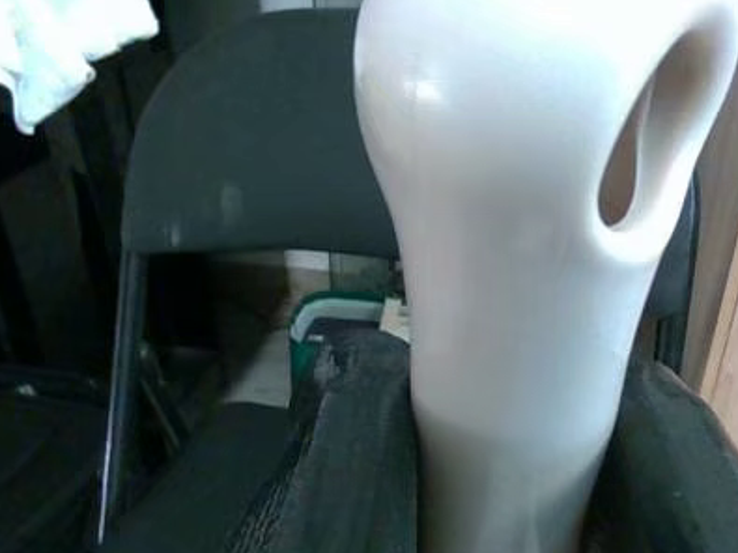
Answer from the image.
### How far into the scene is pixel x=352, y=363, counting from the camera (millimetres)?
About 82 millimetres.

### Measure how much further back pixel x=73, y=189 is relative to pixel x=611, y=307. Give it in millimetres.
About 960 millimetres.

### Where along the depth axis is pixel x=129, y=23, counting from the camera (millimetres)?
About 912 millimetres.

